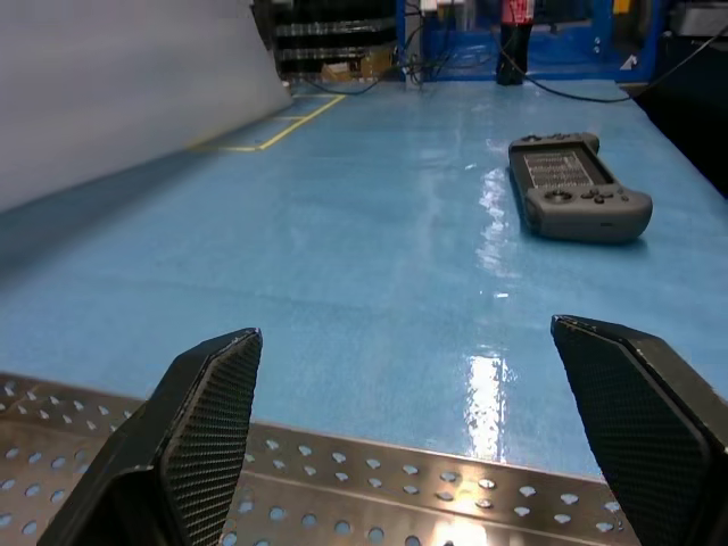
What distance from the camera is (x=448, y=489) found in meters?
0.180

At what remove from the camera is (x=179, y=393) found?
0.073m

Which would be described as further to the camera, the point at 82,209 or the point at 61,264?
the point at 82,209

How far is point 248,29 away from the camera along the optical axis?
80.0 cm

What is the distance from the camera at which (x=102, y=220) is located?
46.9 centimetres

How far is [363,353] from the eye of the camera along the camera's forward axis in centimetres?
27.1

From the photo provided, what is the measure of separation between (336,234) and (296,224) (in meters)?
0.048

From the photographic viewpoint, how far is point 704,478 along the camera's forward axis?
0.060m

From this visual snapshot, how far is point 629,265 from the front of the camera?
1.119ft

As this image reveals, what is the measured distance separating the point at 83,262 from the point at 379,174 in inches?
12.66

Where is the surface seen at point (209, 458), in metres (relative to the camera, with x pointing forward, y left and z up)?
(0.075, 0.027, -0.030)

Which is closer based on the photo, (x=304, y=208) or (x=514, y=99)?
(x=304, y=208)

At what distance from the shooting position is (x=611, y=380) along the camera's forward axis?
0.268ft

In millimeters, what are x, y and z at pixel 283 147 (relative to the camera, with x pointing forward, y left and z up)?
(658, 123, 194)

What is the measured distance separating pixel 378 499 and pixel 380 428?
0.124 feet

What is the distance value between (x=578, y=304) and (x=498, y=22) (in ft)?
2.894

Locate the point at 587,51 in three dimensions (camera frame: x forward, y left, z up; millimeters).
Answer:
(1009, -501, 520)

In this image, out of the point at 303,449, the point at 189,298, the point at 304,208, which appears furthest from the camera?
the point at 304,208

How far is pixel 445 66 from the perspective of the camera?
105.2 centimetres

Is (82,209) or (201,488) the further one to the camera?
(82,209)

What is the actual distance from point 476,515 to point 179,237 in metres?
0.354

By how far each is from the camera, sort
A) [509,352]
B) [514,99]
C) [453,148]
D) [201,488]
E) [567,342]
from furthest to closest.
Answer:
[514,99], [453,148], [509,352], [567,342], [201,488]

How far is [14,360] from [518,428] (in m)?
0.304
